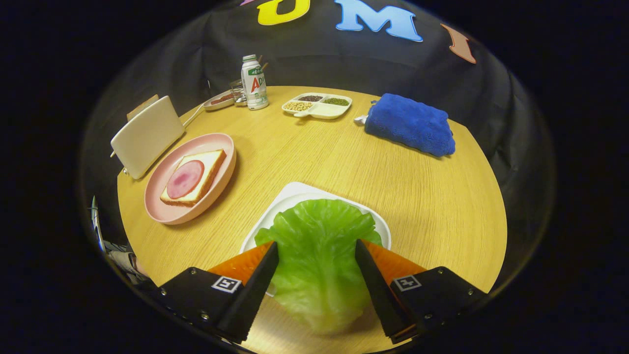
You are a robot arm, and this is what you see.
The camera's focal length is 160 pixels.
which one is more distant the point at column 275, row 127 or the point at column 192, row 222 Of the two, the point at column 275, row 127 and the point at column 192, row 222, the farther is the point at column 275, row 127.
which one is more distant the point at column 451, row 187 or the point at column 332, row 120 Of the two, the point at column 451, row 187 and the point at column 332, row 120, the farther is the point at column 332, row 120.
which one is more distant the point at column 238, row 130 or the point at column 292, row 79 Of the two, the point at column 238, row 130 and the point at column 292, row 79, the farther is the point at column 292, row 79.
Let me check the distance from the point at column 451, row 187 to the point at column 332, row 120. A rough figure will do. As the crow flies, the point at column 451, row 187 to the point at column 332, row 120 is 32 cm.
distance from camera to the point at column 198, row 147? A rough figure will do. The range from the camera to the point at column 198, row 147 is 30 cm.
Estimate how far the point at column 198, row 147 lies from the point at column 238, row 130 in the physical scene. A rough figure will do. As the crow flies, the point at column 238, row 130 to the point at column 198, row 147 is 12 cm.
